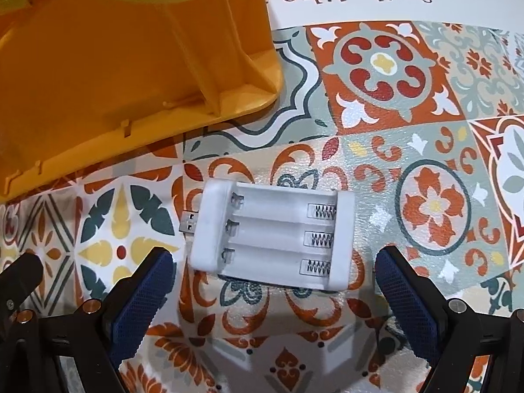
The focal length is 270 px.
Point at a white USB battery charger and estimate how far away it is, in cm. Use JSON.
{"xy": [288, 237], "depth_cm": 12.7}
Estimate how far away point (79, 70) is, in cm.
9.5
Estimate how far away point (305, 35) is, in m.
0.18
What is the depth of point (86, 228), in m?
0.15
